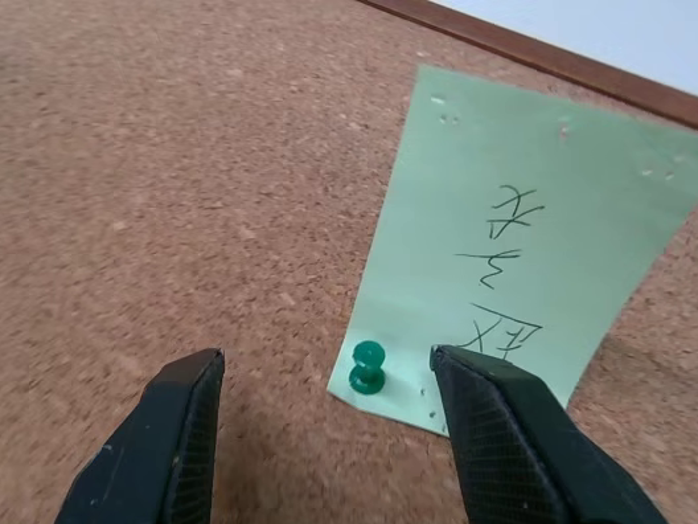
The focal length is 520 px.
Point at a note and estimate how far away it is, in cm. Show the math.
Location: (521, 253)
Endpoints: (376, 228), (627, 301)
Span in the image = sqrt((627 - 376)^2 + (301 - 228)^2) = 261 px
True span ≈ 5.0 cm
Distance from the camera = focal length * true span / span in the image = 520 * 5.0 / 261 = 10.0 cm
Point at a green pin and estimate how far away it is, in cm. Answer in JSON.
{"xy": [365, 369], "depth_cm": 11.0}
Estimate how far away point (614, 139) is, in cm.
8.6
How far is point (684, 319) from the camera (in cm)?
12.9
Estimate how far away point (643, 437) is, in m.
0.11
